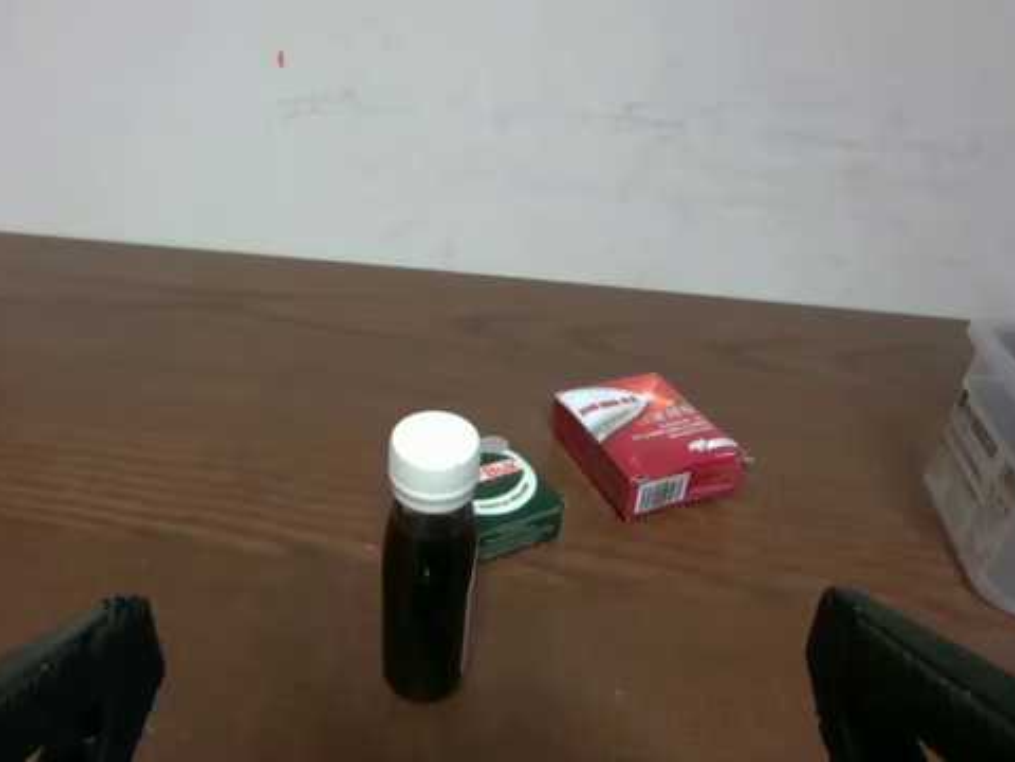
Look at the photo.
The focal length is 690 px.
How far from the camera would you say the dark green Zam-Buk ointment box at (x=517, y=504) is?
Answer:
12.7 inches.
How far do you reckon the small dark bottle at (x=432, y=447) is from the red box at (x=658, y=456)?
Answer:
6.9 inches.
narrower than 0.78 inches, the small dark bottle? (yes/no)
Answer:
No.
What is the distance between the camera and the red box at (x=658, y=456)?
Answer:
13.8 inches.
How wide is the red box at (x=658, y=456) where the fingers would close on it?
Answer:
3.0 inches.
